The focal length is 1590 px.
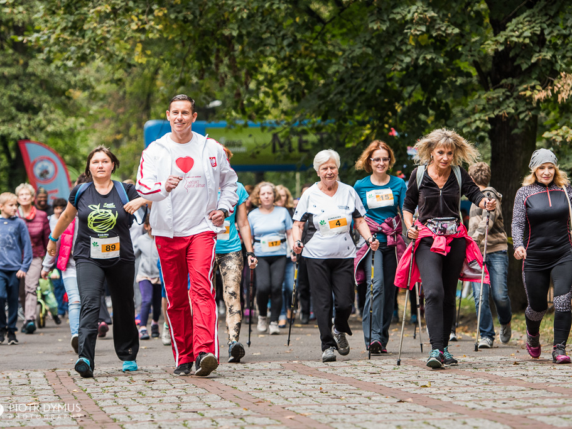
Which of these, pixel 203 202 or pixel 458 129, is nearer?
pixel 203 202

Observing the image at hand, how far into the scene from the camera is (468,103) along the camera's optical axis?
23427mm

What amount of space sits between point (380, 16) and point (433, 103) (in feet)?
9.75

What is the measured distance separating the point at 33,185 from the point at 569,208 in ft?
90.9

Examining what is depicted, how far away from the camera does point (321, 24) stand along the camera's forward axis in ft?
92.9

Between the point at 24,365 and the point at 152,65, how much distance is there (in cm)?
3278

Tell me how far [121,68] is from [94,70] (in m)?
38.2

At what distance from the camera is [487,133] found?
2410 cm

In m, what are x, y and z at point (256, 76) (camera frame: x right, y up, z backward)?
(-0.58, 2.70, -31.22)

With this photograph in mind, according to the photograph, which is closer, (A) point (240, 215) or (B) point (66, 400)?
(B) point (66, 400)

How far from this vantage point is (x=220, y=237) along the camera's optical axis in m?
16.3

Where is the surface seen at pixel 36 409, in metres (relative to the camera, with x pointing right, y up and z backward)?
(-1.68, -1.31, -10.73)

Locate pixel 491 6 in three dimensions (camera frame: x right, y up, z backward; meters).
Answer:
(3.08, 3.11, -23.86)

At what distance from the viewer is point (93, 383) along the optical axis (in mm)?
13122

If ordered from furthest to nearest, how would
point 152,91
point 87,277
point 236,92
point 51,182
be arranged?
point 152,91
point 51,182
point 236,92
point 87,277

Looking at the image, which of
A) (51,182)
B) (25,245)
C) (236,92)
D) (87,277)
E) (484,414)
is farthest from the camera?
(51,182)

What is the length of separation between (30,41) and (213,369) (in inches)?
615

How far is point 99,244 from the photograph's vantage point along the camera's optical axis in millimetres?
13864

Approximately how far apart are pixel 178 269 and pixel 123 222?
92 cm

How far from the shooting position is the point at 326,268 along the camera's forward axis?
1586 cm

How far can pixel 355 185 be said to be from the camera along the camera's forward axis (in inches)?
683

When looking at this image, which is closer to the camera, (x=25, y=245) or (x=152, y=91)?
(x=25, y=245)

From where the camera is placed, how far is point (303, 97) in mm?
29610
